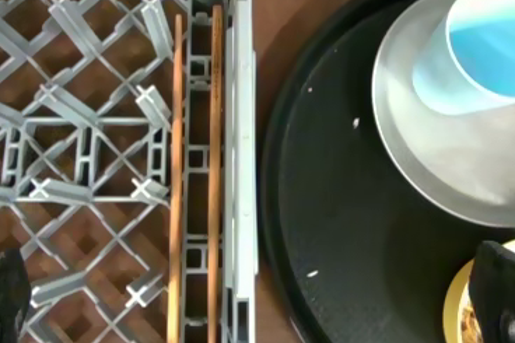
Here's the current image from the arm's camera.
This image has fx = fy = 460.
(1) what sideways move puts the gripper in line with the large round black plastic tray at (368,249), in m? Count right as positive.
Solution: +0.083
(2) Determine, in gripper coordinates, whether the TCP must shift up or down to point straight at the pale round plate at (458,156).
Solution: down
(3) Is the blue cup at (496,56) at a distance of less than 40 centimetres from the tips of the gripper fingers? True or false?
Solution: true
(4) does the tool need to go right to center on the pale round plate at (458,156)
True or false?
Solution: true
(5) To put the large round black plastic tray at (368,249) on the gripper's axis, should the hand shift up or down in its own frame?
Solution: down
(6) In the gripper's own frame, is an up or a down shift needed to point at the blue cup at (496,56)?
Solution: down
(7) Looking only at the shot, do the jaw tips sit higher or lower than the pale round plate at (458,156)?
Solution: lower
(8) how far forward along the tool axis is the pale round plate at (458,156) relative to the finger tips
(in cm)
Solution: 22.2
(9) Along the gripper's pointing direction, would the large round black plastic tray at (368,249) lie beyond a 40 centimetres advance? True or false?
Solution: false
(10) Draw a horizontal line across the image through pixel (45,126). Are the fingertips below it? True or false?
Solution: true
